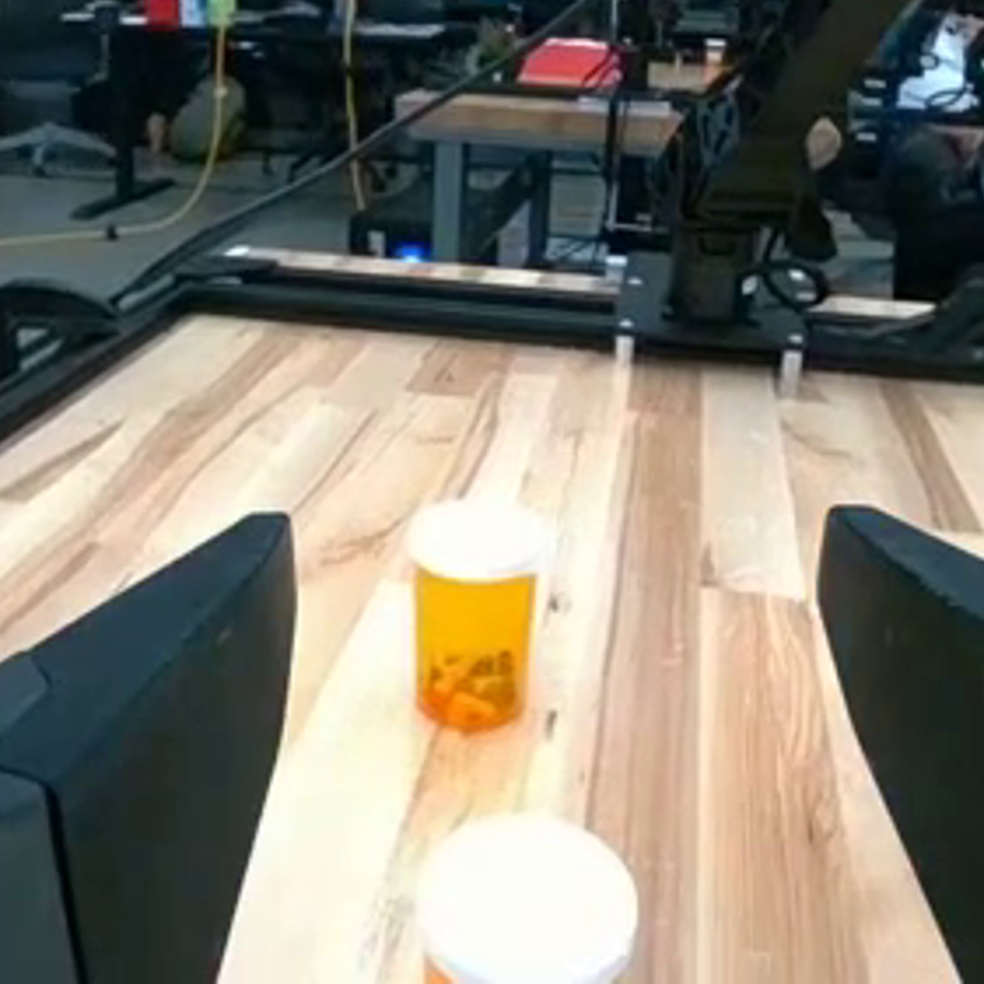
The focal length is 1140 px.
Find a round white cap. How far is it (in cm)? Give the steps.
Position in the image: (477, 541)
Edges: (407, 541), (551, 541)
Size in the image = 551 − 407 = 144 px
Real size ≈ 4.8 cm
Depth = focal length × real size / size in the image = 1140 × 4.8 / 144 = 38.0 cm
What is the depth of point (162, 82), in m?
3.970
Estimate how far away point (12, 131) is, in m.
4.127
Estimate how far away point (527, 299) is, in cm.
82.9
